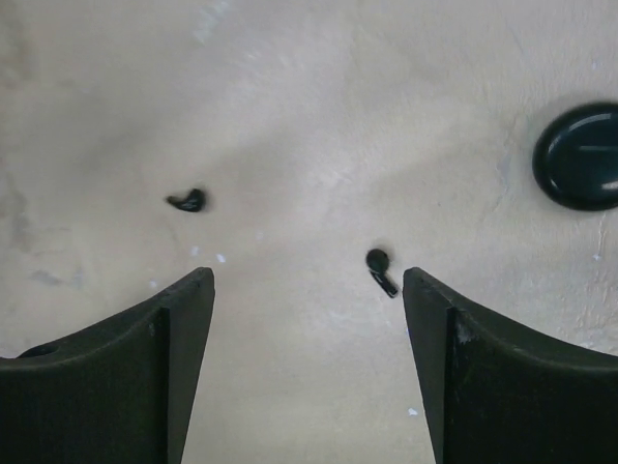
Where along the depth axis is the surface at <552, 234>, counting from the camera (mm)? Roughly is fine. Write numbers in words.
two hundred six millimetres
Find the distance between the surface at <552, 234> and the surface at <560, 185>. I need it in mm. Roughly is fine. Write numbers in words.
thirty-four millimetres
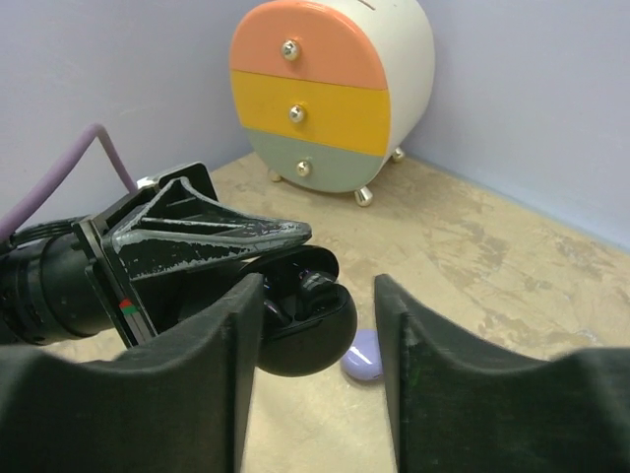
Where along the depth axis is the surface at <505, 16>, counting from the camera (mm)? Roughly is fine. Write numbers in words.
four hundred forty-six millimetres
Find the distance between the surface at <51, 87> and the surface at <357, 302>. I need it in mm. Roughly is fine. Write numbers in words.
four hundred sixty-six millimetres
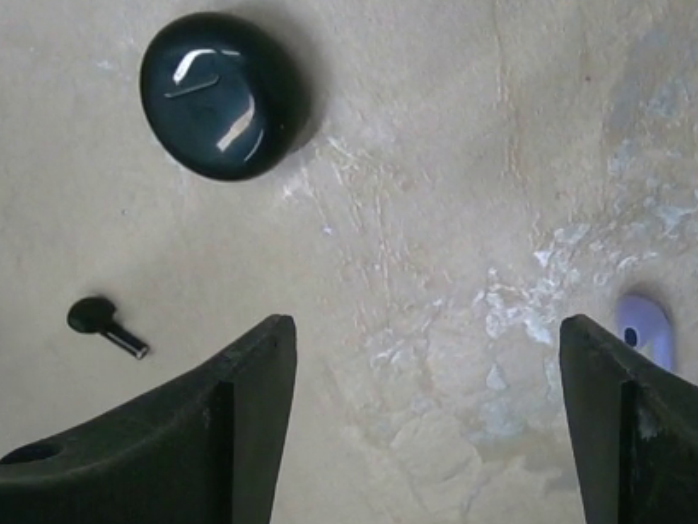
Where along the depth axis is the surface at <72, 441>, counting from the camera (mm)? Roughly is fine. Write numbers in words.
eighty-six millimetres
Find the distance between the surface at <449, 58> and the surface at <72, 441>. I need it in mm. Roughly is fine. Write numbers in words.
one hundred thirty-nine millimetres
